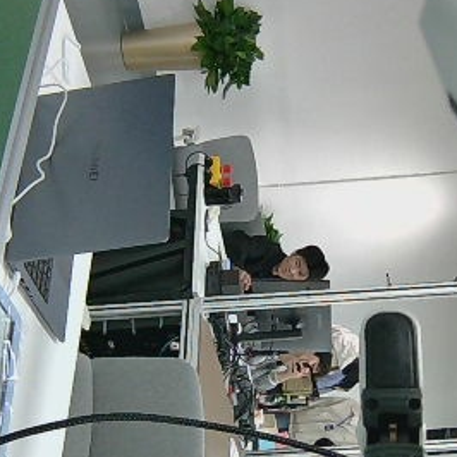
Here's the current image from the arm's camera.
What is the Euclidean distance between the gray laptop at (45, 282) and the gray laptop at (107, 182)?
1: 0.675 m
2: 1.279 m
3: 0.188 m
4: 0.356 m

3: 0.188 m

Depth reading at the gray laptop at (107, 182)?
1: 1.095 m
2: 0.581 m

1: 1.095 m

